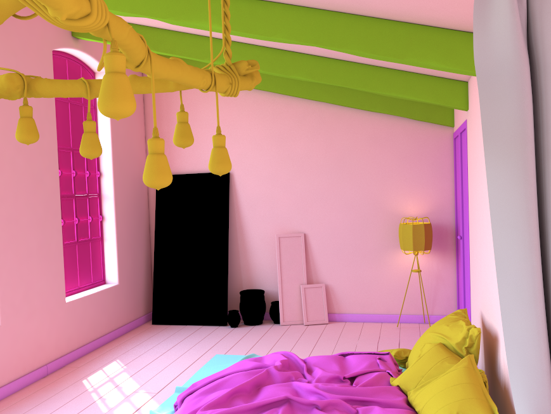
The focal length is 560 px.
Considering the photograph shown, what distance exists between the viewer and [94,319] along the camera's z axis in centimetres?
703

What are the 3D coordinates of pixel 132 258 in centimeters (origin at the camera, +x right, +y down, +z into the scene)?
(-206, 74, 805)

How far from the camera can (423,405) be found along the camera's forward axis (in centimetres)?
379

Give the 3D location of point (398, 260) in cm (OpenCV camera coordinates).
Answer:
(170, 73, 782)

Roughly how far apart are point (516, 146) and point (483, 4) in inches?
19.6

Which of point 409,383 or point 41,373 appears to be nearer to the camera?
point 409,383

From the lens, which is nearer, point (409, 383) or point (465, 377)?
point (465, 377)

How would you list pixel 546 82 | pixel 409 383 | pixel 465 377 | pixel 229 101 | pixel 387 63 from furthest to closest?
pixel 229 101 > pixel 387 63 > pixel 409 383 > pixel 465 377 > pixel 546 82

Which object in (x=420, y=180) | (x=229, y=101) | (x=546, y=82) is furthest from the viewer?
(x=229, y=101)

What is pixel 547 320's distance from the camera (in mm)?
1942

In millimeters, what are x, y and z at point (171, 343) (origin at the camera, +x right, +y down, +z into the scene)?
(-1334, 1745, 7163)

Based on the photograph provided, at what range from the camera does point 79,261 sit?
713 cm

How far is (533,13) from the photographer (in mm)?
1860

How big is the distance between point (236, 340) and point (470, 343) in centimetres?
363

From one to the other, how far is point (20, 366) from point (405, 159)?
535cm

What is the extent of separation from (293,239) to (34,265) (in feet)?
11.6

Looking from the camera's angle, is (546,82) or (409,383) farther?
(409,383)

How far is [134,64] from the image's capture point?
1.91 meters

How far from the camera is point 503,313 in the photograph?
199 cm

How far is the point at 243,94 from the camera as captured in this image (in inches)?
324

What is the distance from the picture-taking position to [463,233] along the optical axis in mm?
6732

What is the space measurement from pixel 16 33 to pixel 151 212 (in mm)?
3500

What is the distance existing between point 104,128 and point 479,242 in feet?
16.5
